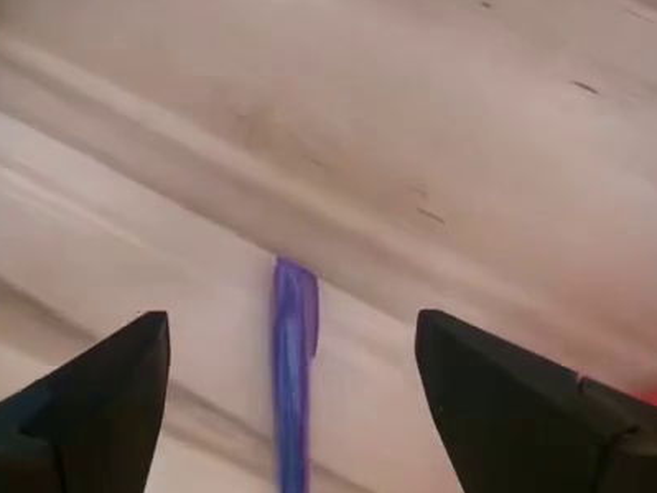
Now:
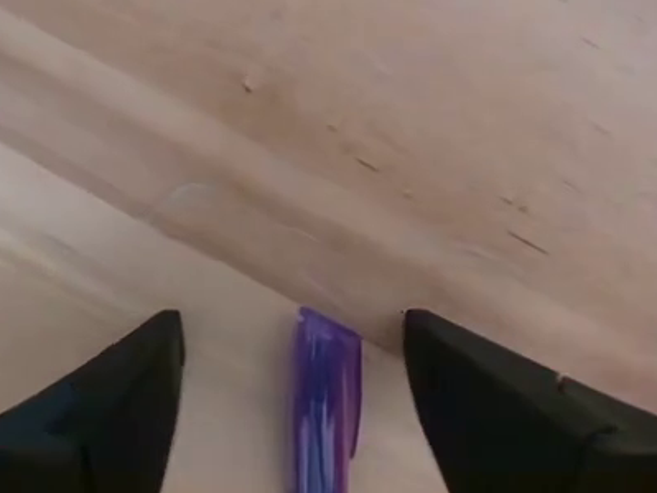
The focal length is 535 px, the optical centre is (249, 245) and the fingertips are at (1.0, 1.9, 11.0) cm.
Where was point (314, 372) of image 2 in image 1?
[286, 301]
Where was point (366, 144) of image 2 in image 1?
[319, 150]
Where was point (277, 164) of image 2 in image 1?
[260, 164]
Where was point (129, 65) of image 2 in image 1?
[167, 104]
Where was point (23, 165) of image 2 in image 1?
[100, 168]
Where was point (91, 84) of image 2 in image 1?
[143, 117]
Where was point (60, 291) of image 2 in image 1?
[124, 246]
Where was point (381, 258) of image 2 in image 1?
[330, 225]
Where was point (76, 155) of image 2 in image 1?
[133, 161]
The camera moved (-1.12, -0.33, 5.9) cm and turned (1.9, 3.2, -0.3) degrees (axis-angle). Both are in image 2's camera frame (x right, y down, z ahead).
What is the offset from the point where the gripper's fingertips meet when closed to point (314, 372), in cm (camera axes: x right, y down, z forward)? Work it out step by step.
Match in image 1: (286, 301)
Lens distortion: small
Without the rotation = (286, 301) rotated by (-1.9, -3.2, 0.3) degrees = (256, 319)
Disparity in x = 256 − 314 = -58 px
Pixels from centre = 256 − 249 = 7 px
Depth = (focal length × move right − pixels from centre × move ahead) / disparity = (535 × (-1.12) − 7 × 5.9) / (-58) = (-599.2 − 41.3) / (-58) = -640.5 / (-58) = 11.0 cm
Right of the camera = (x − centre x) × depth / focal length = (314 − 249) × 11.0 / 535 = 1.3 cm
Down from the camera = (y − centre y) × depth / focal length = (372 − 245) × 11.0 / 535 = 2.6 cm
Offset = (right, down, depth) − fingertips = (1.3, 2.6, 11.0) − (1.0, 1.9, 11.0) = (0.3, 0.7, 0.0) cm
Between the fingers? yes
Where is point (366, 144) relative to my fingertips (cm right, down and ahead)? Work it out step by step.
Match in image 1: (319, 150)
Lens distortion: small
Without the rotation = (319, 150) rotated by (-1.9, -3.2, 0.3) degrees = (289, 169)
Disparity in x = 289 − 366 = -77 px
Pixels from centre = 289 − 249 = 40 px
Depth = (focal length × move right − pixels from centre × move ahead) / disparity = (535 × (-1.12) − 40 × 5.9) / (-77) = (-599.2 − 236) / (-77) = -835.2 / (-77) = 10.8 cm
Right of the camera = (x − centre x) × depth / focal length = (366 − 249) × 10.8 / 535 = 2.4 cm
Down from the camera = (y − centre y) × depth / focal length = (144 − 245) × 10.8 / 535 = -2.0 cm
Offset = (right, down, depth) − fingertips = (2.4, -2.0, 10.8) − (1.0, 1.9, 11.0) = (1.4, -3.9, -0.2) cm
Between the fingers? no
